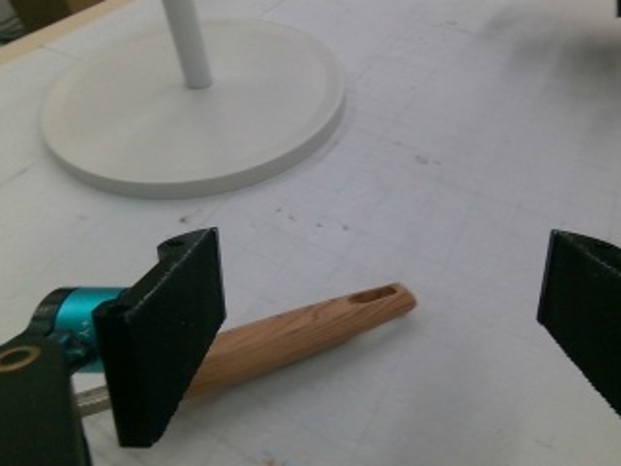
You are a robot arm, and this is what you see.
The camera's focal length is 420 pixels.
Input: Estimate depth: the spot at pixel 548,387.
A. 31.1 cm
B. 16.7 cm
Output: B
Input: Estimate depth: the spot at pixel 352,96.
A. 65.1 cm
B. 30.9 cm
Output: B
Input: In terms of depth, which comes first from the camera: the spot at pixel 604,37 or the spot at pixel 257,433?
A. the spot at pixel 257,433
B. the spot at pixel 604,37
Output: A
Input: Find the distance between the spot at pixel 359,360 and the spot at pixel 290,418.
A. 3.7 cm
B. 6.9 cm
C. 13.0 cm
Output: A
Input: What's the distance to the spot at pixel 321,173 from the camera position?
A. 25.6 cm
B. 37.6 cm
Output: A
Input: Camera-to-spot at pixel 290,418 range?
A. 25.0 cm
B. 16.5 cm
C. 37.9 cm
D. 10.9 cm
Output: B
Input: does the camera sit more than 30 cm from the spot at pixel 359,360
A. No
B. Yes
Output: A
